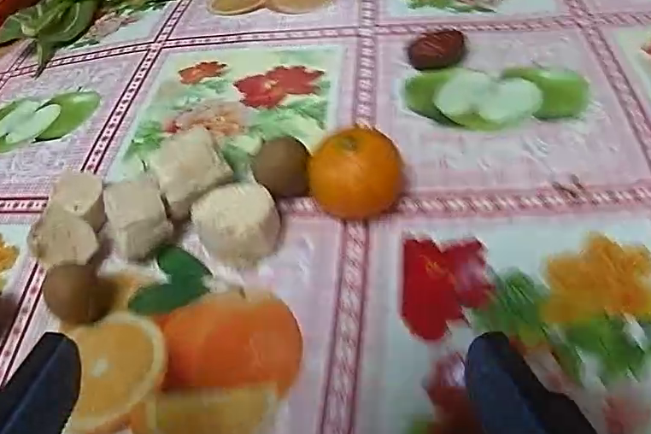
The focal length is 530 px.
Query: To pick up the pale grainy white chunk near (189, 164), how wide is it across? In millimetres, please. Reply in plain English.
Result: I'd say 25 millimeters.
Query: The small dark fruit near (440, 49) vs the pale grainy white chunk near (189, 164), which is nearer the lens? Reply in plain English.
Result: the pale grainy white chunk
